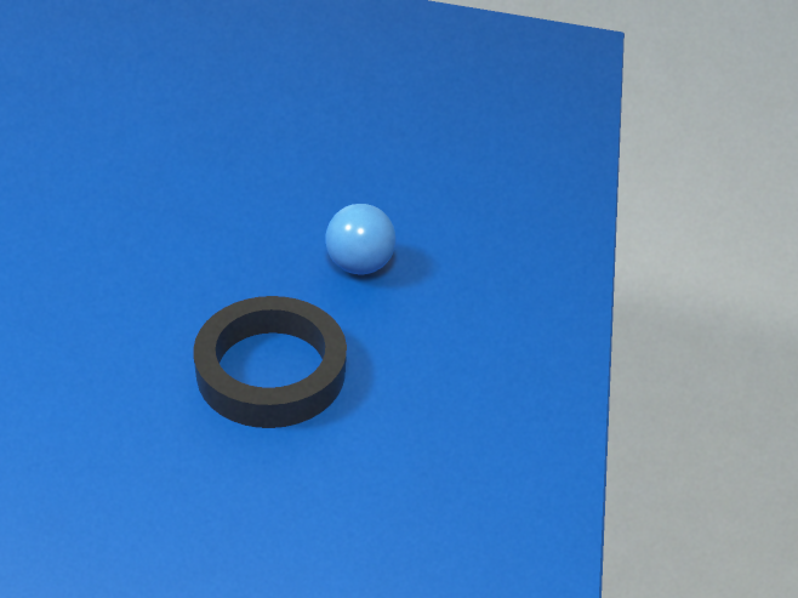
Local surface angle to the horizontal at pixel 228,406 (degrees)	90
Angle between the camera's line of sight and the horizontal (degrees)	42
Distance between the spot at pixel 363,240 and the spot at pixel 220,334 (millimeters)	134
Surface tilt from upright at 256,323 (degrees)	0
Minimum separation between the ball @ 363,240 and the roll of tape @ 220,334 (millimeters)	55
